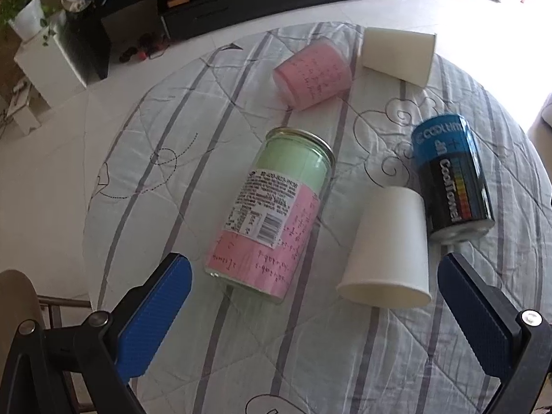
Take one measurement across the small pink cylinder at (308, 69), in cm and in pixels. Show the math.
Real size: about 6.2 cm
Edges: (297, 52), (329, 99)
Size in pixels = sqrt((329 - 297)^2 + (99 - 52)^2) = 57 px
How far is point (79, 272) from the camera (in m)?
0.86
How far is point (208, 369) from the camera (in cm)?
20.0
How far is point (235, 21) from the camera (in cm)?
148.7
